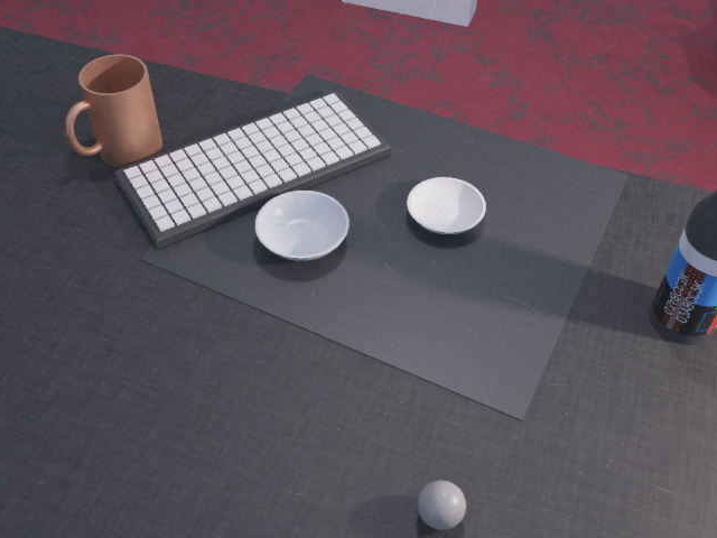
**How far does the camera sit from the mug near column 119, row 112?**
Depth: 937 mm.

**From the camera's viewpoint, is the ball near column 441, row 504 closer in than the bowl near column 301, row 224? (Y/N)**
Y

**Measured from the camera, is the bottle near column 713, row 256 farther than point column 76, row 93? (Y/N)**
N

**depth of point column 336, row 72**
Around 2244 mm.

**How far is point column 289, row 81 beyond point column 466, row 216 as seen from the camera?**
Point column 289, row 81 sits 1273 mm further back.

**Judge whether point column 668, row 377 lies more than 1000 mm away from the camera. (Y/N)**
N

